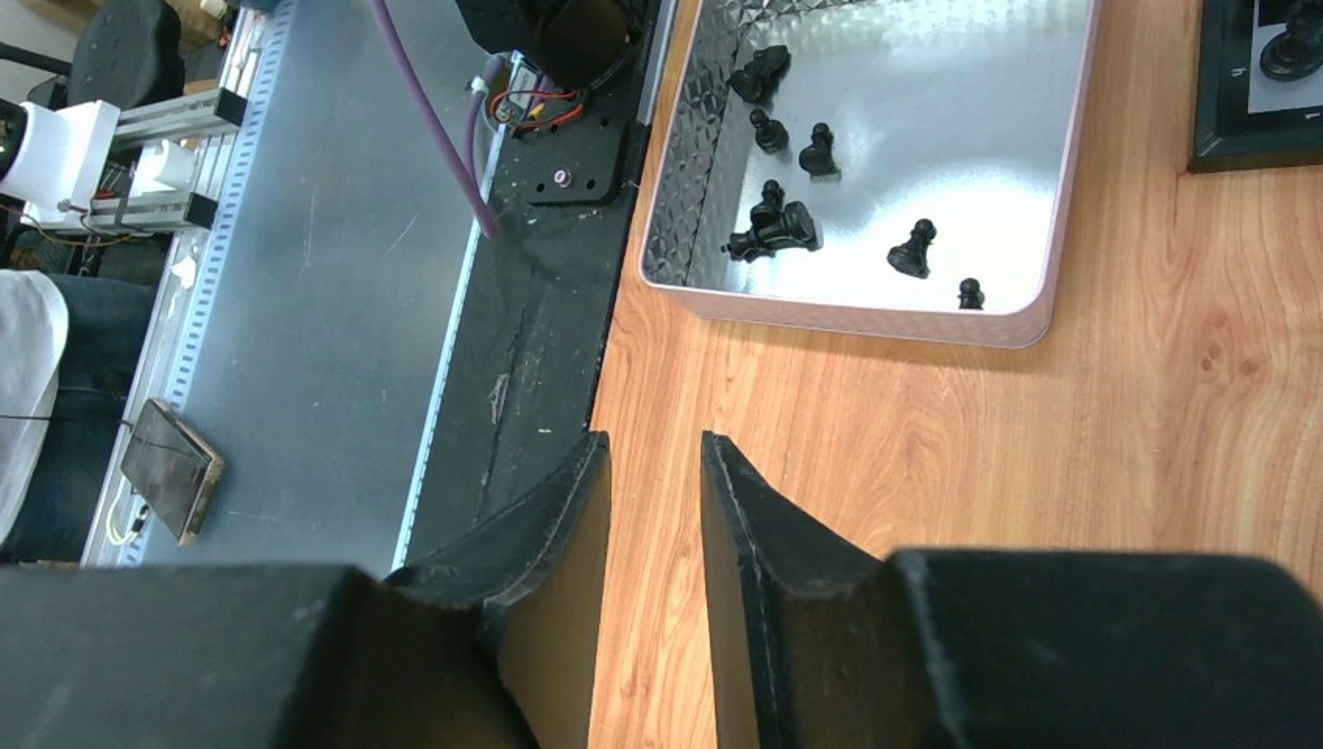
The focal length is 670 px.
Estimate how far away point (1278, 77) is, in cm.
23.1
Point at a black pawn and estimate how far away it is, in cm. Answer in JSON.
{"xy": [907, 256], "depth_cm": 29.5}
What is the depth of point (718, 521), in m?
0.098
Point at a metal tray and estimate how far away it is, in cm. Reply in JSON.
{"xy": [944, 81], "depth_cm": 30.8}
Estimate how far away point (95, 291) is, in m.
0.870
